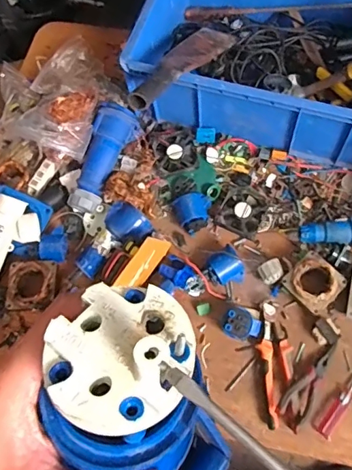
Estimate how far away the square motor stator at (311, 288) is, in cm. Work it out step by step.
Edges: (293, 266), (335, 301)
Real size parallel to the image plane: about 9.2 cm
Size in pixels = sqrt((335 - 293)^2 + (301 - 266)^2) = 55 px
Focal length: about 470 px
Distance = focal length * real size / size in pixels = 470 * 9.2 / 55 = 78.6 cm
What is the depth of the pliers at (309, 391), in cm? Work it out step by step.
Edges: (328, 346), (296, 431)
Real size parallel to the image plane: about 14.4 cm
Size in pixels = sqrt((328 - 296)^2 + (431 - 346)^2) = 91 px
Distance = focal length * real size / size in pixels = 470 * 14.4 / 91 = 74.4 cm
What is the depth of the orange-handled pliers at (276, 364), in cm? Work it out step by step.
Edges: (260, 305), (279, 426)
Real size parallel to the image plane: about 20.2 cm
Size in pixels = sqrt((279 - 260)^2 + (426 - 305)^2) = 122 px
Distance = focal length * real size / size in pixels = 470 * 20.2 / 122 = 77.8 cm
